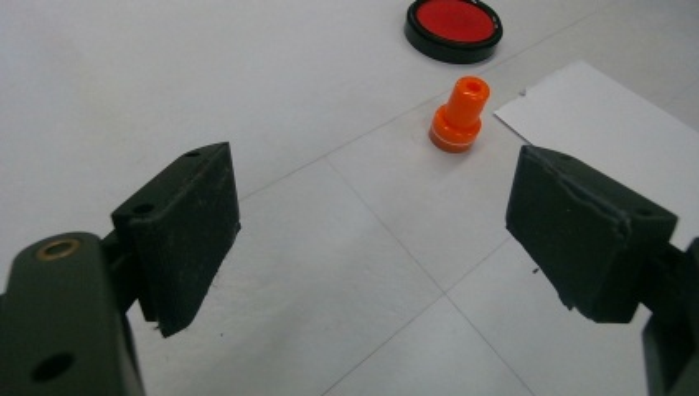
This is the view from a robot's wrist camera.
(1) Estimate the offset from the camera to the red disc in centimetres, expressed along x right, y down, z forward.
Solution: (7.3, -12.6, 25.1)
(2) Give the 3D coordinates of the orange knob relative to the camera origin, in centimetres, with the axis convention x right, y down, z forward.
Solution: (5.7, -3.7, 19.1)
